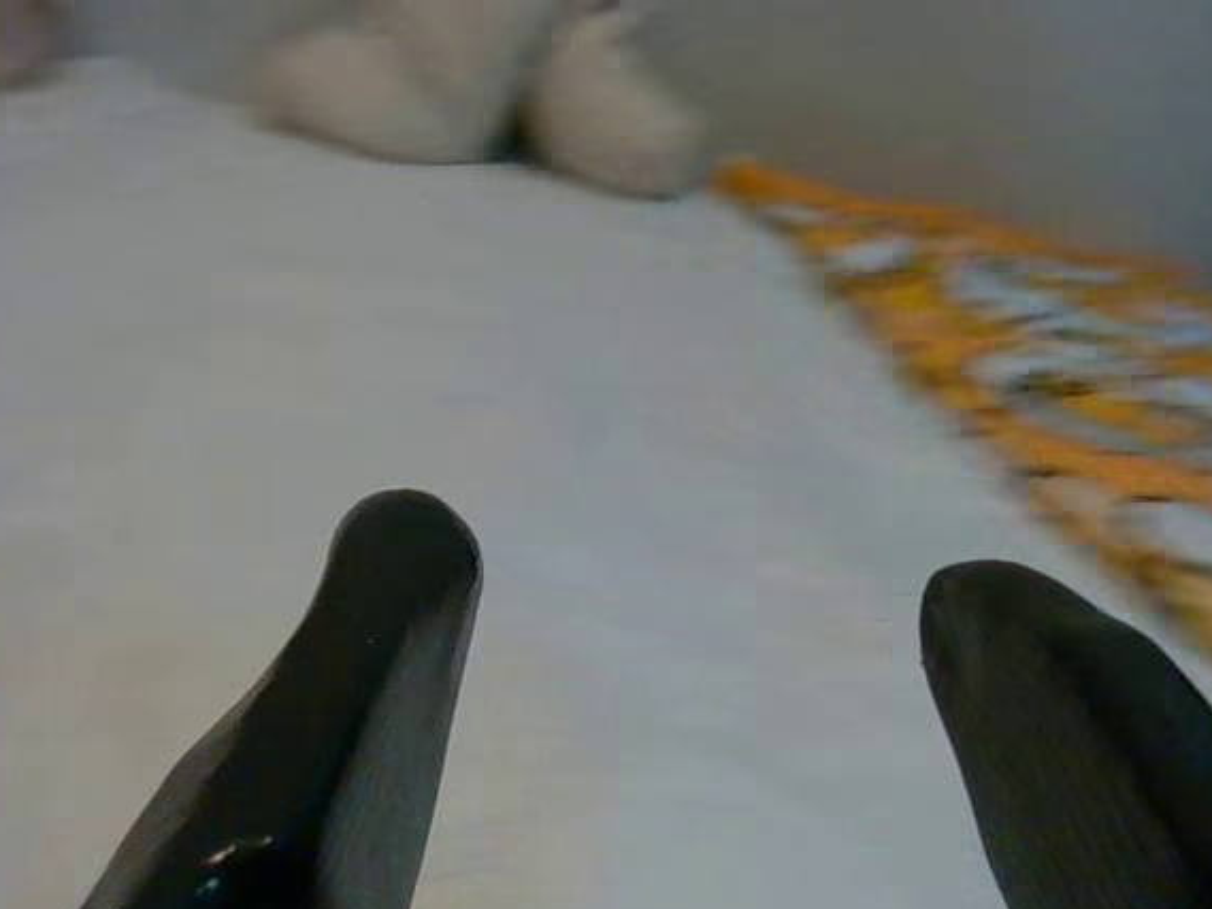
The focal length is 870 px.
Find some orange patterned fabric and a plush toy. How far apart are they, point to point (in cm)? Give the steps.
Orange patterned fabric: pixel (1034, 362), depth: about 72.5 cm
Plush toy: pixel (418, 79), depth: about 87.0 cm
Gap across the image: about 63.5 cm
Depth gap = 87.0 - 72.5 = 14.5 cm
Total distance = sqrt(gap across the image^2 + depth gap^2) = sqrt(63.5^2 + 14.5^2) = 65.1 cm
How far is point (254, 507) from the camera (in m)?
0.339
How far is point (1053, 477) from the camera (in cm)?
51.5
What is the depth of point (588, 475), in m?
0.423
